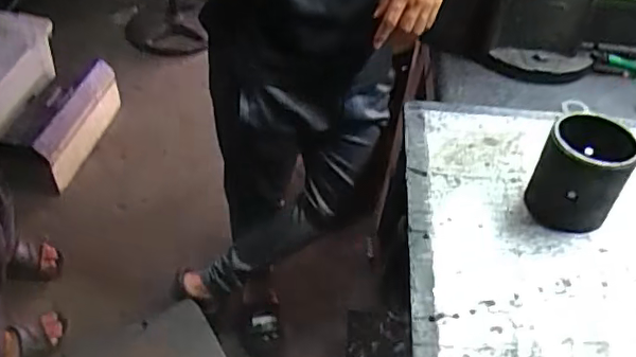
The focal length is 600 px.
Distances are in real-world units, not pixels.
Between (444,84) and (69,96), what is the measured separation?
1277 millimetres

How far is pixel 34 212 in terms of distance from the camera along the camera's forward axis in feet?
6.31

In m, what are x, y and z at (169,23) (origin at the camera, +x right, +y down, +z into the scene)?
(-0.628, -0.652, 2.542)

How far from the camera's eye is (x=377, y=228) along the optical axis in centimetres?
176.6

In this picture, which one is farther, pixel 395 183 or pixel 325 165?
pixel 395 183

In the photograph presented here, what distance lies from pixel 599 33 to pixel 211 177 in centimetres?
149.7

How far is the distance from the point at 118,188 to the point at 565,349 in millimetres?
1664

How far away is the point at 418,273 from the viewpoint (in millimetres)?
753

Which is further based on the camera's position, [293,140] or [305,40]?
[293,140]

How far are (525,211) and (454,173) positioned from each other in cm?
11.7

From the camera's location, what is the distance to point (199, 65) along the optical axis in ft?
7.62

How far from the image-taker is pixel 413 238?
2.624 feet

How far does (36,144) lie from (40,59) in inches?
16.52

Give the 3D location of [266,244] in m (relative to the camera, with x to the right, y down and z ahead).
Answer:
(-0.129, 0.166, 1.501)

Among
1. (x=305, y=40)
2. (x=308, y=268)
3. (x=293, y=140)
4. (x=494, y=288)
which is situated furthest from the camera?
(x=308, y=268)

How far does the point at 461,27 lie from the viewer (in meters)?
1.21

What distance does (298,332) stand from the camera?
168.3 centimetres

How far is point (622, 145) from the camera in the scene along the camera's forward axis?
833 millimetres

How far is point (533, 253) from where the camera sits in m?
0.79

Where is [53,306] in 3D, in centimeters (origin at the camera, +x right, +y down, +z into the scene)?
(-72.2, 35.1, 163.2)

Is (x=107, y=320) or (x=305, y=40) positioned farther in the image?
(x=107, y=320)

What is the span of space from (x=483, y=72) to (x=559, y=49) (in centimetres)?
18.5

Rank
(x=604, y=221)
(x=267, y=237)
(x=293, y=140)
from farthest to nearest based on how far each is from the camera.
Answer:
(x=267, y=237) > (x=293, y=140) > (x=604, y=221)
